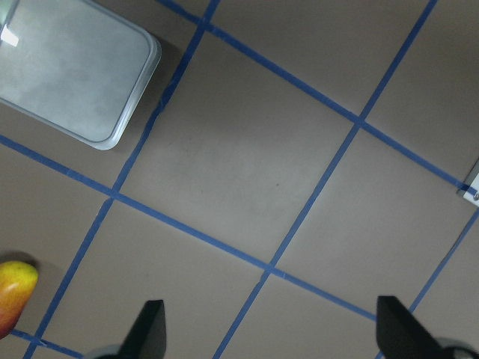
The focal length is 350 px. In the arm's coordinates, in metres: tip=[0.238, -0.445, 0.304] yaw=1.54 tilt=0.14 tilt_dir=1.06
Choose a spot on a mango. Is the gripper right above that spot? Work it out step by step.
Mango: at (19, 276)
Going straight down, the gripper lands at: (224, 184)
Offset right in the picture ~ -0.248 m
Offset up in the picture ~ -0.093 m
Picture right, in the arm's axes = (cos(yaw), sin(yaw)) = (cos(1.54), sin(1.54)) = (0.031, 1.000)
Picture up, in the arm's axes = (-sin(yaw), cos(yaw)) = (-1.000, 0.031)
Move = offset right * picture right + offset up * picture up = -0.248 * (0.031, 1.000) + (-0.093) * (-1.000, 0.031) = (0.085, -0.251) m
New position = tip + move = (0.238, -0.445) + (0.085, -0.251) = (0.323, -0.696) m
Distance to move = sqrt(0.085**2 + (-0.251)**2) = 0.265 m
Lined up (within 0.02 m)? 0.265 >= 0.02, so no
